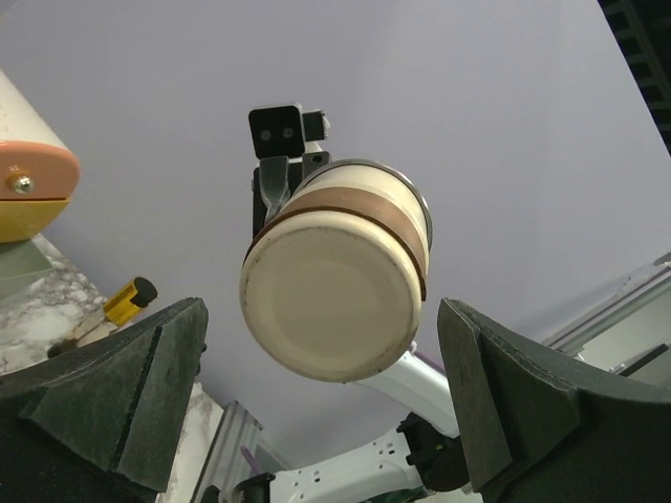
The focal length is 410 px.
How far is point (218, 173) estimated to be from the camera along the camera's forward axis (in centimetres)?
71.3

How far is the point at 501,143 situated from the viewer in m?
0.696

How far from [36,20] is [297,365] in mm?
782

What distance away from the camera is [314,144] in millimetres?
334

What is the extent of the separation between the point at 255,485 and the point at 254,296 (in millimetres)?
509

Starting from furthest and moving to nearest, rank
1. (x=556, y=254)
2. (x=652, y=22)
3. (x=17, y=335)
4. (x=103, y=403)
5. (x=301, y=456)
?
(x=652, y=22) → (x=301, y=456) → (x=556, y=254) → (x=17, y=335) → (x=103, y=403)

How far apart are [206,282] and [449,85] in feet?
1.809

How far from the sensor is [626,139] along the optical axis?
0.695 metres

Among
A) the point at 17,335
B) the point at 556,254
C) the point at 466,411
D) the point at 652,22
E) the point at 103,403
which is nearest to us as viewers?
the point at 103,403

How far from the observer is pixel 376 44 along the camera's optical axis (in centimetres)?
64.8

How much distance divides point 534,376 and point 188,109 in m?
0.719

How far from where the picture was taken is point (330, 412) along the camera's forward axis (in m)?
0.872

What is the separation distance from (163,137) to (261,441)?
624 mm

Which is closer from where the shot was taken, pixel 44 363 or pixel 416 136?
pixel 44 363

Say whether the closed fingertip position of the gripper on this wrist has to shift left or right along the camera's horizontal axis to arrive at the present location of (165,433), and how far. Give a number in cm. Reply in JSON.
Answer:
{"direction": "left", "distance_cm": 4.1}

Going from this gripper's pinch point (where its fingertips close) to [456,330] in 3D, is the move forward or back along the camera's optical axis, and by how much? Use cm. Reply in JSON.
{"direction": "back", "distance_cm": 2.5}

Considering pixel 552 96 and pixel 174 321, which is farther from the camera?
pixel 552 96

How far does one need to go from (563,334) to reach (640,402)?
86.4 cm

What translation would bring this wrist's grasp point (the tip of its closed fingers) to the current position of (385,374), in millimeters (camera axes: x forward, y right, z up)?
(299, 57, -110)

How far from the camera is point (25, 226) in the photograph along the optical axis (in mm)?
511

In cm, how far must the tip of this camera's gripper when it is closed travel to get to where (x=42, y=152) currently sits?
42.8

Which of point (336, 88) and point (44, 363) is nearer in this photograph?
point (44, 363)

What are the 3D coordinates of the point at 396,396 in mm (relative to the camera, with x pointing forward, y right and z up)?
(461, 65, -157)

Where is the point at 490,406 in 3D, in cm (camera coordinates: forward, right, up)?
(9.8, 3.6, -3.6)

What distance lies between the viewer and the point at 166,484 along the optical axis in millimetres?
115

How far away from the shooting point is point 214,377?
0.836 metres

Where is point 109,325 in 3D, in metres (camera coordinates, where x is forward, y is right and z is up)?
(0.562, -0.316, -0.095)
